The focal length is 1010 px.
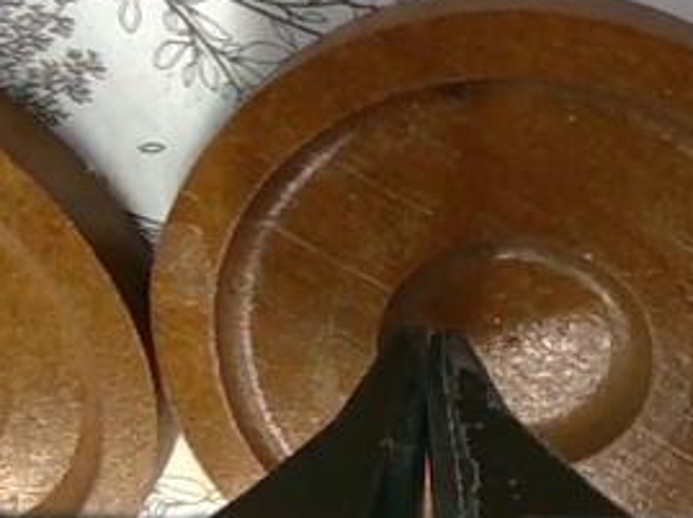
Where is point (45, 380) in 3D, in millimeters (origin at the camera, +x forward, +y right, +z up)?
(167, -48, -19)

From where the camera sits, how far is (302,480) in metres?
0.09

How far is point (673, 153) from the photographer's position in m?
0.13

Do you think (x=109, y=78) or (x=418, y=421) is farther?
(x=109, y=78)

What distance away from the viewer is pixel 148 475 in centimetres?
17.1

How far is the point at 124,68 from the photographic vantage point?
0.486 ft

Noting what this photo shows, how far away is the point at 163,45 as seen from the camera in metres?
0.14

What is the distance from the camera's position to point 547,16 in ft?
0.41

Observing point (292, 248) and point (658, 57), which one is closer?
point (658, 57)

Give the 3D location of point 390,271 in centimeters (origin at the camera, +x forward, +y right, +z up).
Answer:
(14.7, 0.7, -0.2)

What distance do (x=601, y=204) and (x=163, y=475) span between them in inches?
3.64

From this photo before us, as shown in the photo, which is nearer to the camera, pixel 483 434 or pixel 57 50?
pixel 483 434

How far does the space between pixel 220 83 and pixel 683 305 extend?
0.07m

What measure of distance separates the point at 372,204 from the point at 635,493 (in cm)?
6.2

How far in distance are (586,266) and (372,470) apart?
6.1 centimetres

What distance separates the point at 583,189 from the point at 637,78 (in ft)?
0.06

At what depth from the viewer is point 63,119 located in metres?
0.15

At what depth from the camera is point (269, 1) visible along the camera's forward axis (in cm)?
13.8

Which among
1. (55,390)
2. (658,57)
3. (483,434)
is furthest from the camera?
(55,390)

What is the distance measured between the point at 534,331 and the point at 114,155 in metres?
0.07

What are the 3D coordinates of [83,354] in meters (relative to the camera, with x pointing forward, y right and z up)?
(0.162, -0.041, -0.015)

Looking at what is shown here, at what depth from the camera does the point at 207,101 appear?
0.485 ft

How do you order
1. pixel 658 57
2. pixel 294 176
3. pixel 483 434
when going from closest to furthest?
pixel 483 434, pixel 658 57, pixel 294 176
